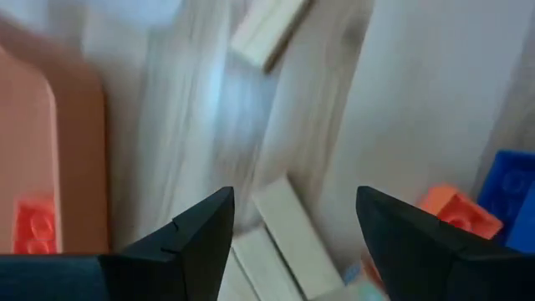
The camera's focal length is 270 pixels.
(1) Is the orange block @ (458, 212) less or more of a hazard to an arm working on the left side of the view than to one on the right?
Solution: less
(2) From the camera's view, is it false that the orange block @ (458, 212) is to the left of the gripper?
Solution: yes
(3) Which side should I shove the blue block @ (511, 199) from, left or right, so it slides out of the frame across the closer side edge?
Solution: left
